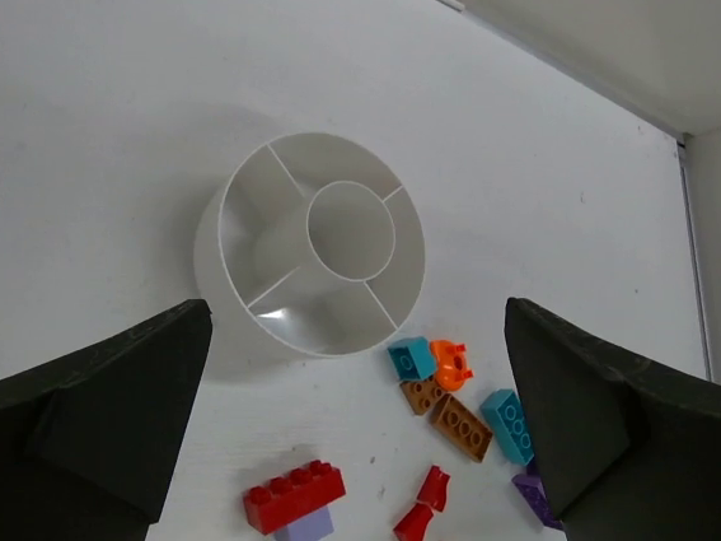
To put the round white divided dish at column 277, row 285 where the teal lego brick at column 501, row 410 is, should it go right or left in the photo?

Right

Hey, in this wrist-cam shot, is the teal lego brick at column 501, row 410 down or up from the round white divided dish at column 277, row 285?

Down

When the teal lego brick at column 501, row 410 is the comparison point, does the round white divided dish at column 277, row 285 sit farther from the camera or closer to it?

Closer

